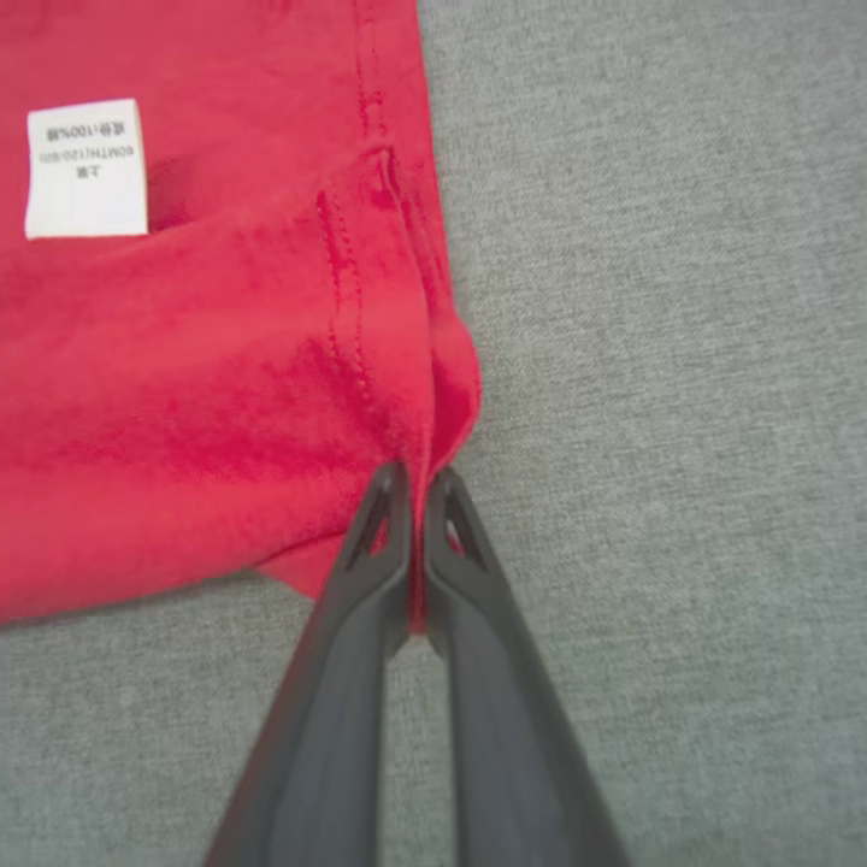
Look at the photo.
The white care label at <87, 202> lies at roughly 5.2 inches from the camera.
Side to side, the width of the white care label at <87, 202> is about 1.1 inches.
